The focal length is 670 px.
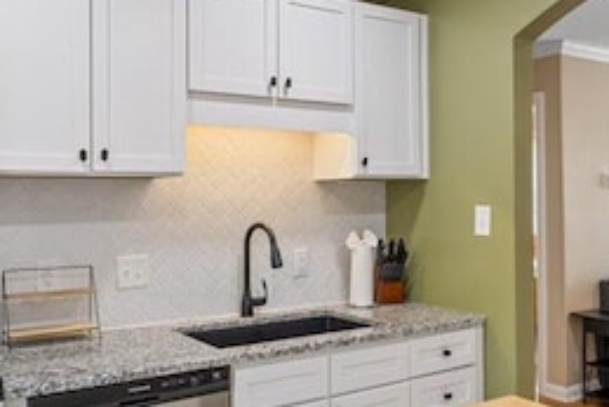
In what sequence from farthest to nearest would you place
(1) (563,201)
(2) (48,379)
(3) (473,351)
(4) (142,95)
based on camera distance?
(1) (563,201) → (3) (473,351) → (4) (142,95) → (2) (48,379)

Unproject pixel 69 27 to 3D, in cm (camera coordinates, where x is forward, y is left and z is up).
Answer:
(233, 82, 62)

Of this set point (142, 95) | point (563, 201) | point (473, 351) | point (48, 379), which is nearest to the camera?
point (48, 379)

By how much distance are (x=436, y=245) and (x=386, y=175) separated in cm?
44

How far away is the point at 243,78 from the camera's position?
8.92ft

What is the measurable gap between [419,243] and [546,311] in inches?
82.7

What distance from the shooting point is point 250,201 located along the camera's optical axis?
3067mm

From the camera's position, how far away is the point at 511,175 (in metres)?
2.91

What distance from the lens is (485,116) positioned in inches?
119

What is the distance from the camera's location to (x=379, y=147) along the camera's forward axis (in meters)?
3.15

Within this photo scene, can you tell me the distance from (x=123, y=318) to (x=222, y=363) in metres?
0.66

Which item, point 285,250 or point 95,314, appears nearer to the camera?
point 95,314

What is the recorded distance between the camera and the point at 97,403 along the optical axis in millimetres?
2031

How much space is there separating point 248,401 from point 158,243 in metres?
0.82

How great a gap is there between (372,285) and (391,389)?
69 centimetres

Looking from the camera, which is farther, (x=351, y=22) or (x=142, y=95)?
(x=351, y=22)

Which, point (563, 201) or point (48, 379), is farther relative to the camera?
point (563, 201)

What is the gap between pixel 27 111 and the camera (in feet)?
7.38

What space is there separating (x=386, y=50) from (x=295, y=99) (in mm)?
591

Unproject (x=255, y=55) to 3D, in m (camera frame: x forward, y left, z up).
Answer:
(2.75, 0.21, 0.61)

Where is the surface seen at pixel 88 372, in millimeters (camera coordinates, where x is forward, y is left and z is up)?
(2027, 663, -518)

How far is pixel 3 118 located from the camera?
2201 millimetres

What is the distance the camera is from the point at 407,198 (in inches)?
136
